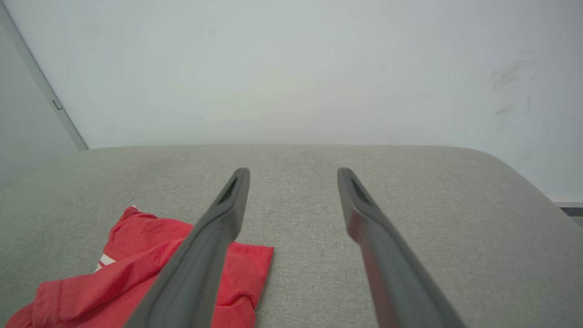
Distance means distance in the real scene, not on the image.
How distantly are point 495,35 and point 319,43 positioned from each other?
405mm

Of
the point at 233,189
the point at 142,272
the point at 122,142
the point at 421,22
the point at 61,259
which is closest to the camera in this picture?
the point at 233,189

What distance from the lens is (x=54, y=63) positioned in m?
0.726

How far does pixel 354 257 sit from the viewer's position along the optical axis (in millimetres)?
253

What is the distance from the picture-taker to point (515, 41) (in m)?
0.483

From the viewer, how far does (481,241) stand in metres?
0.260

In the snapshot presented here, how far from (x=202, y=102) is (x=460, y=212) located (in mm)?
697

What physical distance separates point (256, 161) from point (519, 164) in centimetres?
76.7

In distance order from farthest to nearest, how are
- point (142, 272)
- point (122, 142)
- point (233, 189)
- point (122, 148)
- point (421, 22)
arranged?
1. point (122, 142)
2. point (122, 148)
3. point (421, 22)
4. point (142, 272)
5. point (233, 189)

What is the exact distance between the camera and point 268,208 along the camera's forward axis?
33.0 centimetres

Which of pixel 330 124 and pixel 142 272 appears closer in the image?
pixel 142 272

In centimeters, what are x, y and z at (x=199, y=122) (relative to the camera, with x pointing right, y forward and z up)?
(-29.6, 73.8, 12.8)

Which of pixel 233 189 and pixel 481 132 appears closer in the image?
pixel 233 189

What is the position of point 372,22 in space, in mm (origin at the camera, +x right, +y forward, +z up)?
(198, 519, 326)

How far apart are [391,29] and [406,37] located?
1.59 inches

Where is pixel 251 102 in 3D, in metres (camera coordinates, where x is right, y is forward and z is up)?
(-0.113, 0.670, 0.176)

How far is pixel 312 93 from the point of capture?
0.626 m

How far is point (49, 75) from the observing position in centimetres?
75.5

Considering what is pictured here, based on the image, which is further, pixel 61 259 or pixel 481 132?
pixel 481 132

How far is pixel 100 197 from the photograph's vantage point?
389 millimetres

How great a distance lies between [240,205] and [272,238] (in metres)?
0.211

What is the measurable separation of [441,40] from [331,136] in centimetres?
35.3

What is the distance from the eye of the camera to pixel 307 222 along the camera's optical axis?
302mm
